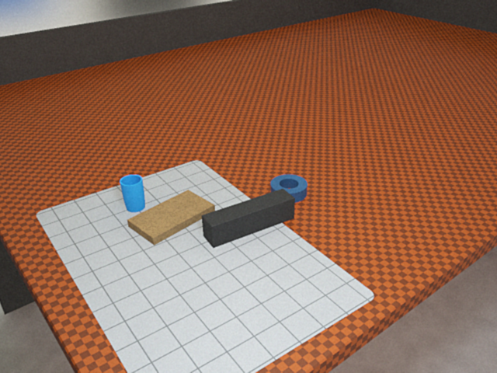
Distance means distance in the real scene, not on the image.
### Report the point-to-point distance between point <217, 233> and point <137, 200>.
15.8 cm

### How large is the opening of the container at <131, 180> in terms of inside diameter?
3.0 cm

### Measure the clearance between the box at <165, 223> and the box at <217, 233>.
3.5 cm

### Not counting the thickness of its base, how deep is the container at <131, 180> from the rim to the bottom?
4.3 cm

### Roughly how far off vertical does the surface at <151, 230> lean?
89 degrees

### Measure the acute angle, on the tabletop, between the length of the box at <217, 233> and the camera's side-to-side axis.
30 degrees

